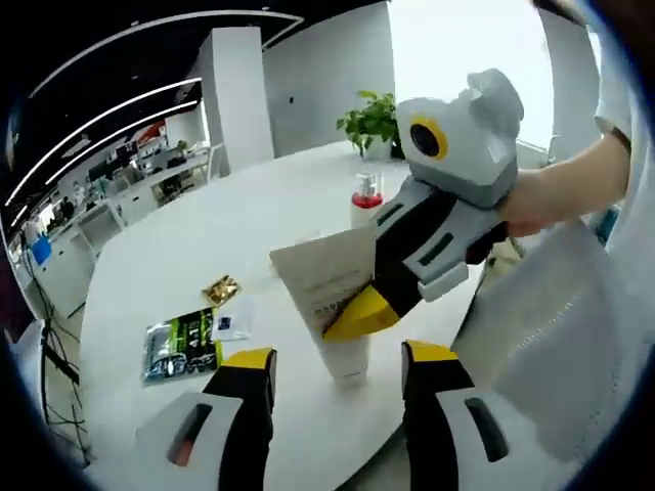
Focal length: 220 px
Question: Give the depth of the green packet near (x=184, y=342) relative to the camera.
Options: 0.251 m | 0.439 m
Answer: 0.251 m

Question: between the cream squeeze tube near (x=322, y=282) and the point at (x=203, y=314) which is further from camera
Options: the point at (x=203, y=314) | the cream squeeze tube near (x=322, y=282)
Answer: the point at (x=203, y=314)

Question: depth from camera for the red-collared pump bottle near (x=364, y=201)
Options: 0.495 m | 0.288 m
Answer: 0.288 m

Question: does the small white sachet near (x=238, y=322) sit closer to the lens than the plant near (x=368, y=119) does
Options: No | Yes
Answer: Yes

